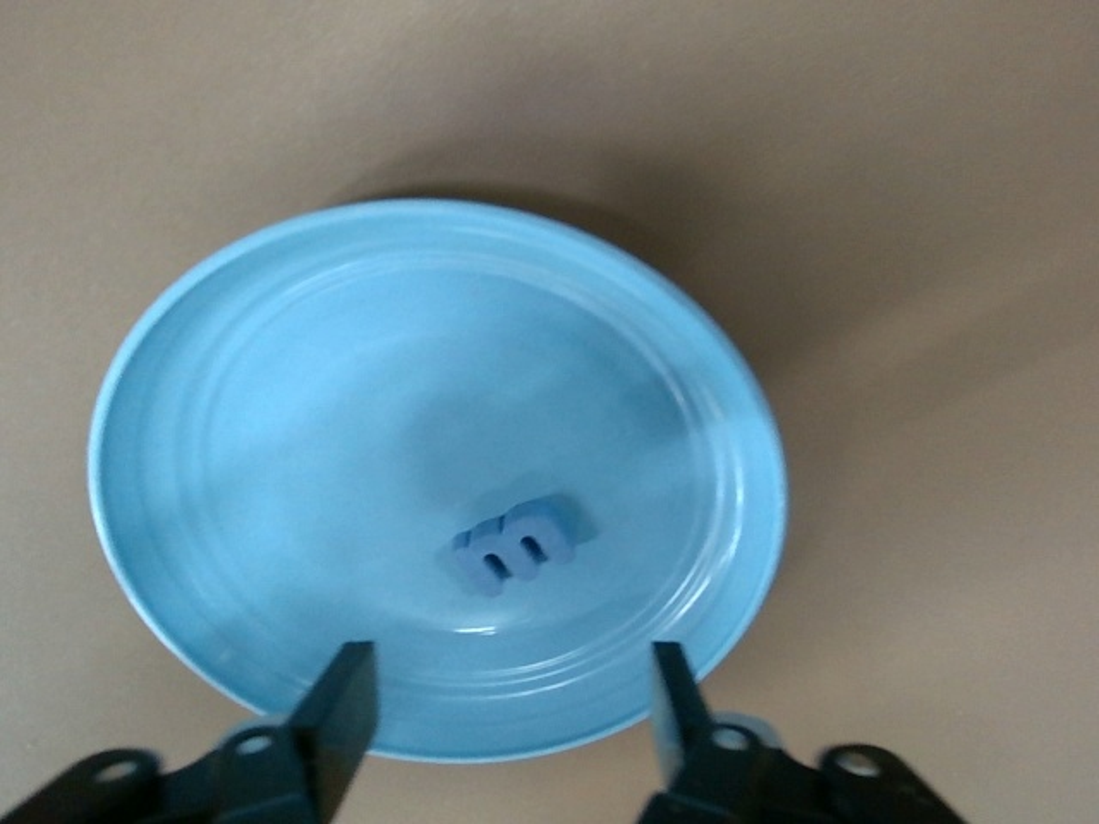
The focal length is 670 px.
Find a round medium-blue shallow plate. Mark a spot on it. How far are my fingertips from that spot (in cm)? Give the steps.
Where the fingertips would meet: at (513, 671), depth ≈ 16.4 cm
Round medium-blue shallow plate: at (206, 327), depth ≈ 17.0 cm
Ahead = object depth - fingertip depth = 17.0 - 16.4 = 0.6 cm
Right of the fingertips ≈ -7.9 cm
Down from the fingertips ≈ -8.6 cm
Straight-line distance = √(ahead² + right² + down²) = √(0.6² + (-7.9)² + (-8.6)²) = 11.7 cm
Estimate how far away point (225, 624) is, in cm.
21.4
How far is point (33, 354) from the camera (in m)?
0.186
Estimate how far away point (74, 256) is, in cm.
17.4
